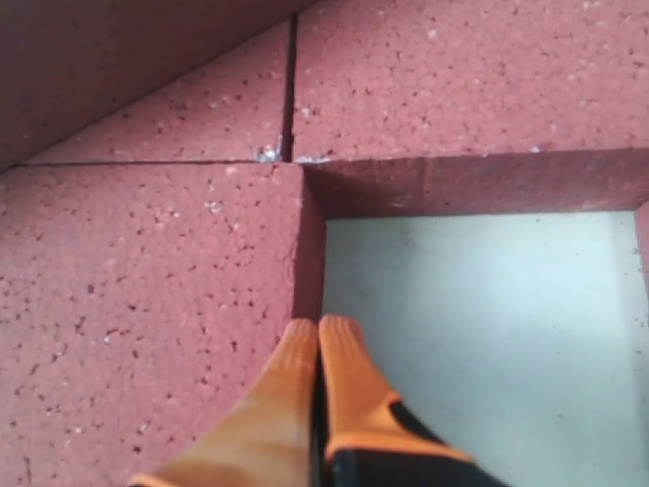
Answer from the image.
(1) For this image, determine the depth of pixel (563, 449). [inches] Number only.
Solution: 5.9
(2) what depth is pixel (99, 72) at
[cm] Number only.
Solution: 13.5
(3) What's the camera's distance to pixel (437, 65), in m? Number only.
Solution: 0.138
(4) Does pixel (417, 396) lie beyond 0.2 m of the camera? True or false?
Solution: false
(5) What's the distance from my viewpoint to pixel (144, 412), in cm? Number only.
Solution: 12.3
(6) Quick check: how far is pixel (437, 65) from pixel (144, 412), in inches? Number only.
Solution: 4.6
